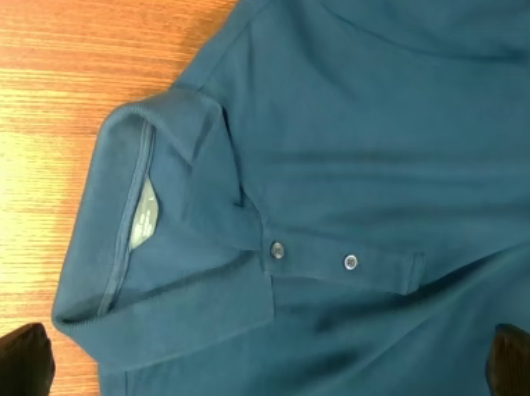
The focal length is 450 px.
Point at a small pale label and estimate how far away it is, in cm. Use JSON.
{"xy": [148, 207], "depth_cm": 29.7}
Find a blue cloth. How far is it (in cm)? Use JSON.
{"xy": [386, 129], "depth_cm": 35.8}
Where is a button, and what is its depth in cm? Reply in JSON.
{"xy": [277, 249], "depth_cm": 32.8}
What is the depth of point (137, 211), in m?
0.294
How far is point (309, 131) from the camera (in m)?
0.340
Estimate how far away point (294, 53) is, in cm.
33.3
